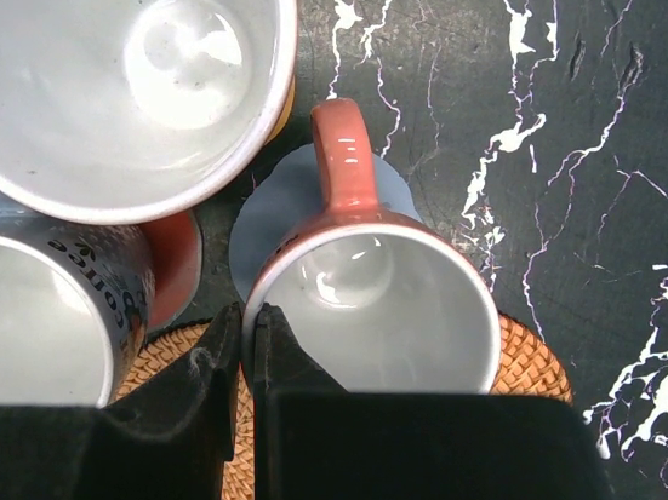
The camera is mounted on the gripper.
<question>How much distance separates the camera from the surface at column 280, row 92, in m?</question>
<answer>0.102 metres</answer>
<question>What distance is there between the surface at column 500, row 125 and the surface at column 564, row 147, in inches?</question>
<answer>1.1 inches</answer>
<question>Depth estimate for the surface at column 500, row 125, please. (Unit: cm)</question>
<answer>21.6 centimetres</answer>
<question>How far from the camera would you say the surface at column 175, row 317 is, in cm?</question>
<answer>22.5 centimetres</answer>
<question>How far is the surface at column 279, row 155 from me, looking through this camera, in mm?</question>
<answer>212 millimetres</answer>
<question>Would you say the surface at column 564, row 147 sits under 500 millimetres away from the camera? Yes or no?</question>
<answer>yes</answer>
